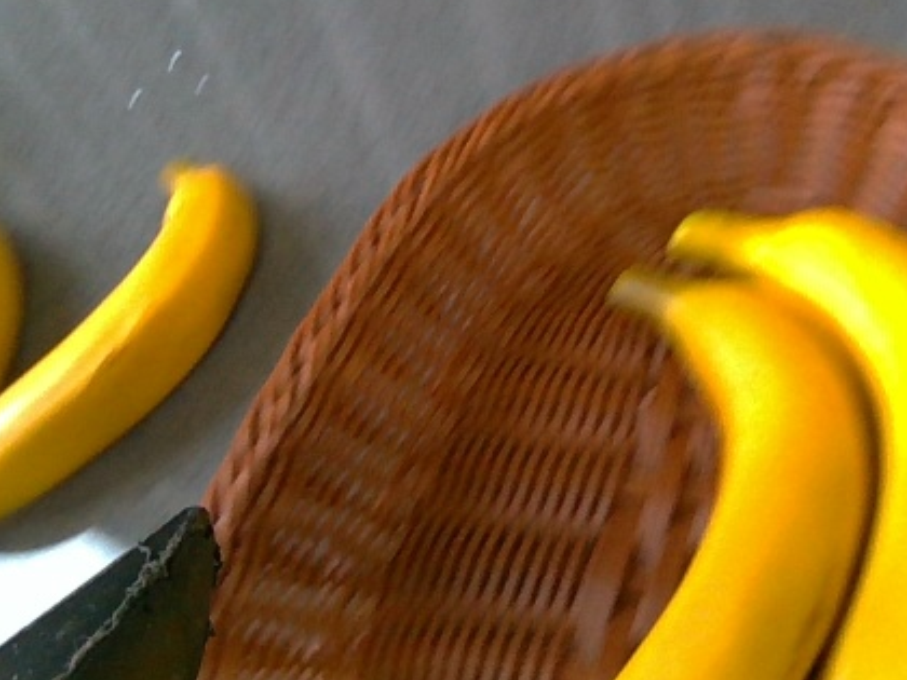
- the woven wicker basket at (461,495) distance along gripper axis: 14.4 centimeters
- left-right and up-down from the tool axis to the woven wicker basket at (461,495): left: 2.2 centimeters, then down: 11.4 centimeters
